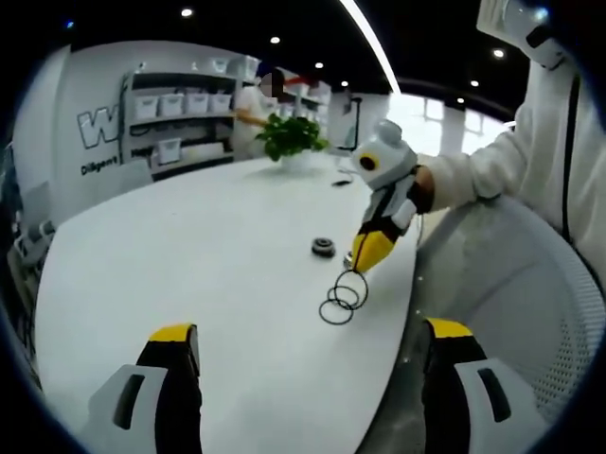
Depth-wise, which is further back, the plant at pixel x=292, y=134 or the point at x=430, y=333?
(A) the point at x=430, y=333
(B) the plant at pixel x=292, y=134
B
From the camera, how far is the point at x=434, y=111?
(A) 3871 millimeters
(B) 828 millimeters
(C) 1790 millimeters
(D) 8371 millimeters
A
Give me the depth of the point at x=258, y=96.
(A) 1444 millimeters
(B) 723 millimeters
(C) 5765 millimeters
(D) 2885 millimeters
A
I'd like the distance from the camera to the point at x=383, y=253.
(A) 207 millimeters
(B) 304 millimeters
A
